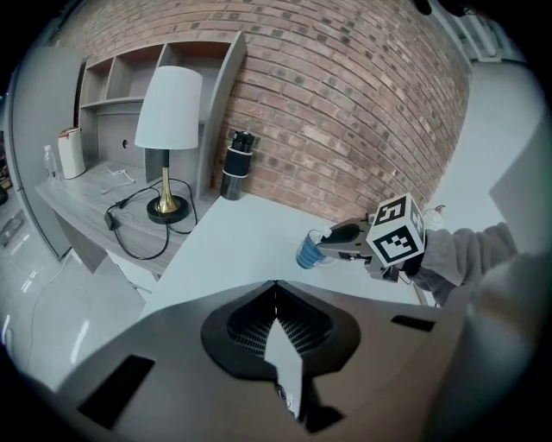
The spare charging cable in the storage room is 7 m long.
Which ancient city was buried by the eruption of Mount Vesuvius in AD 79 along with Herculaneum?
Pompeii
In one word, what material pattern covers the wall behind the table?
Brick
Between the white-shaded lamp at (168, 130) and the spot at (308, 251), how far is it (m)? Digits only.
0.409
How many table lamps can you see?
One
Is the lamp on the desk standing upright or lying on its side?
Standing upright
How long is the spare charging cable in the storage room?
7 m
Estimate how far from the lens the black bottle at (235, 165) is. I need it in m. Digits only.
0.406
